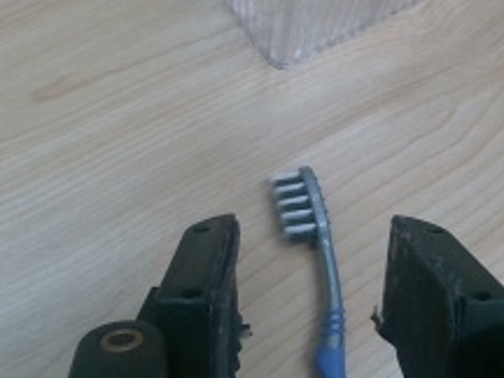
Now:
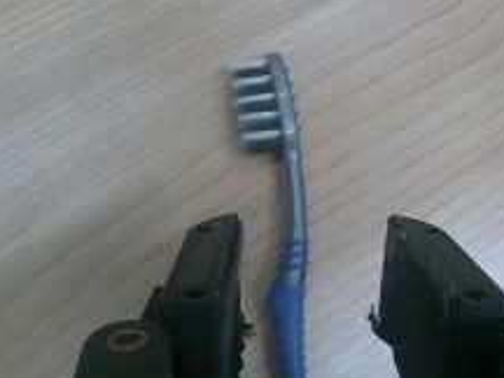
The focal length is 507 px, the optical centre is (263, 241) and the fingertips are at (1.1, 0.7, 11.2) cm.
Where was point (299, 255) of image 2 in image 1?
[337, 322]
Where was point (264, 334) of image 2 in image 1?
out of view
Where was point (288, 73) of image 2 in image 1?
[317, 180]
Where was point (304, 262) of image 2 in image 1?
[342, 328]
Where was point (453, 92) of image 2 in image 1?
[449, 188]
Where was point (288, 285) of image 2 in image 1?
[330, 348]
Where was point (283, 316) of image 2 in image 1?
[328, 373]
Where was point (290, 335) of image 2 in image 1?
out of view
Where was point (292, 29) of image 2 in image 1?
[316, 149]
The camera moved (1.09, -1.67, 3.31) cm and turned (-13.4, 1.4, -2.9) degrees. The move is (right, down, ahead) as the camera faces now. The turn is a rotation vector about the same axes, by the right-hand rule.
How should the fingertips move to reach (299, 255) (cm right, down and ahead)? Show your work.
Same point in image 1: (337, 322)
Lens distortion: small
Without the rotation = (337, 322) rotated by (13.4, -1.4, 2.9) degrees = (322, 206)
Parallax in y = 206 − 255 = -49 px
Pixels from centre = 206 − 241 = -35 px
Depth = (focal length × move down − pixels from centre × move ahead) / parallax = (507 × (-1.67) − (-35) × 3.31) / (-49) = (-846.69 − (-115.85)) / (-49) = -730.84 / (-49) = 14.9 cm
Right of the camera = (x − centre x) × depth / focal length = (299 − 263) × 14.9 / 507 = 1.1 cm
Down from the camera = (y − centre y) × depth / focal length = (255 − 241) × 14.9 / 507 = 0.4 cm
Offset = (right, down, depth) − fingertips = (1.1, 0.4, 14.9) − (1.1, 0.7, 11.2) = (0.0, -0.3, 3.7) cm
Between the fingers? no
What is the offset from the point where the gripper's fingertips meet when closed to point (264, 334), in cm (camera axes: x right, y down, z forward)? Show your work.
Same point in image 1: out of view, so can't triangulate
Depth by eye ≈ 15.4 cm
Right of the camera = (x − centre x) × depth / focal length = (264 − 263) × 15.4 / 507 = 0.0 cm
Down from the camera = (y − centre y) × depth / focal length = (334 − 241) × 15.4 / 507 = 2.8 cm
Offset = (right, down, depth) − fingertips = (0.0, 2.8, 15.4) − (1.1, 0.7, 11.2) = (-1.1, 2.1, 4.2) cm
Between the fingers? no
